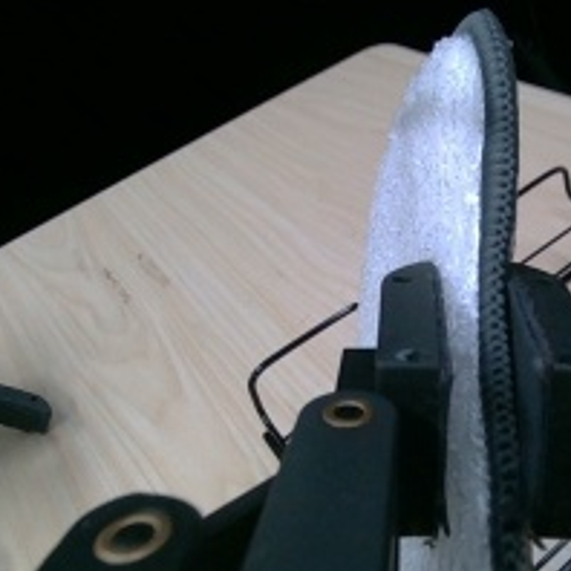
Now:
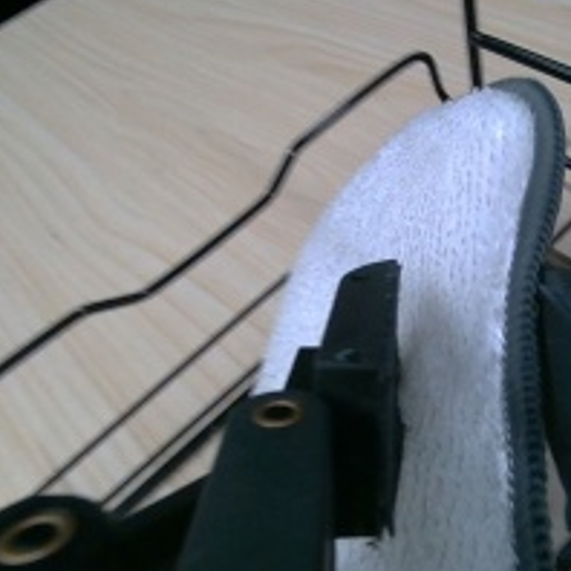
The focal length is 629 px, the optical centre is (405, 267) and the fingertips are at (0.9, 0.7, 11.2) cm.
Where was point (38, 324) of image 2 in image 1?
[277, 329]
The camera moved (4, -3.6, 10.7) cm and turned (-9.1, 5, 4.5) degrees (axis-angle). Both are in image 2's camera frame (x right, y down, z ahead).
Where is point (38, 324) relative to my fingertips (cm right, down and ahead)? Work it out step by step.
In image 1: (277, 329)
Lens distortion: small
Without the rotation = (277, 329) rotated by (9.1, -5, -4.5) degrees = (221, 241)
Shift in x = 221 − 38 = 183 px
Pixels from centre = 221 − 405 = -184 px
Depth = (focal length × move right − pixels from centre × move ahead) / shift = (629 × 4 − (-184) × 10.7) / 183 = (2516 − (-1968.8)) / 183 = 4484.8 / 183 = 24.5 cm
Right of the camera = (x − centre x) × depth / focal length = (38 − 405) × 24.5 / 629 = -14.3 cm
Down from the camera = (y − centre y) × depth / focal length = (324 − 267) × 24.5 / 629 = 2.2 cm
Offset = (right, down, depth) − fingertips = (-14.3, 2.2, 24.5) − (0.9, 0.7, 11.2) = (-15.2, 1.5, 13.3) cm
Would closing now pinch that exact spot? no
